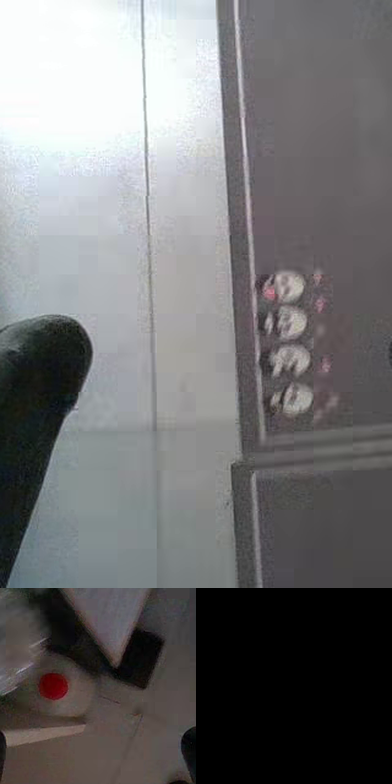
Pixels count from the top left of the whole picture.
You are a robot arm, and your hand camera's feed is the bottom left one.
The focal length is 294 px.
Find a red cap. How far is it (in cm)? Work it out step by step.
Location: (55, 686)
Edges: (39, 686), (68, 686)
Span in pixels = 68 − 39 = 29 px
True span ≈ 5.1 cm
Distance = focal length × true span ÷ span in pixels = 294 × 5.1 ÷ 29 = 51.7 cm
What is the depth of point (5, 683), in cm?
16.8
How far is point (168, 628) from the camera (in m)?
0.625
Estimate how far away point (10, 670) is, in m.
0.163
